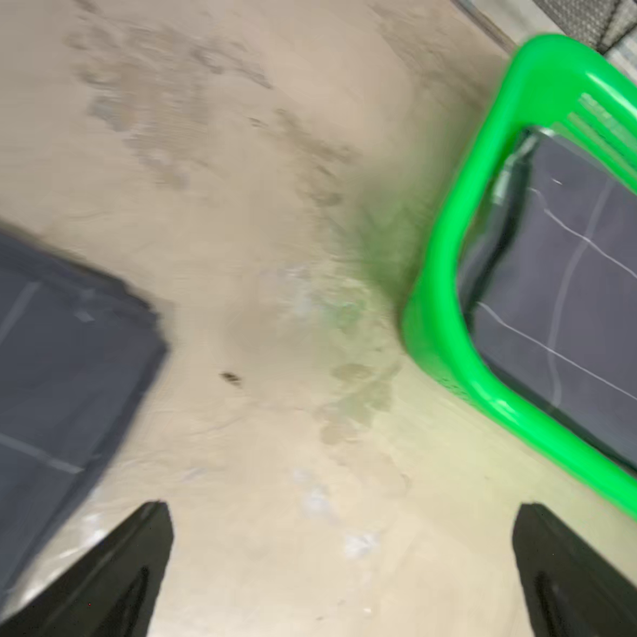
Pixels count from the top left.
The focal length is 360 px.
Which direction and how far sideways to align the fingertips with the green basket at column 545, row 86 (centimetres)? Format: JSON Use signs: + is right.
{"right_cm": 13.9}
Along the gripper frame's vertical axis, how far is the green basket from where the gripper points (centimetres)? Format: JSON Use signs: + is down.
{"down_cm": -10.8}
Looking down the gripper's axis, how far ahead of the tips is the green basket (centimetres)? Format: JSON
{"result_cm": 23.4}
